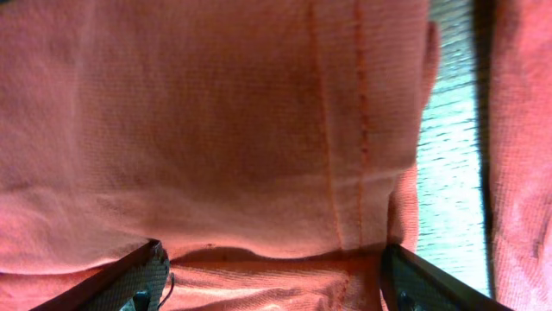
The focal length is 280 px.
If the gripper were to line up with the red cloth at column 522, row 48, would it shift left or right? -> The answer is right.
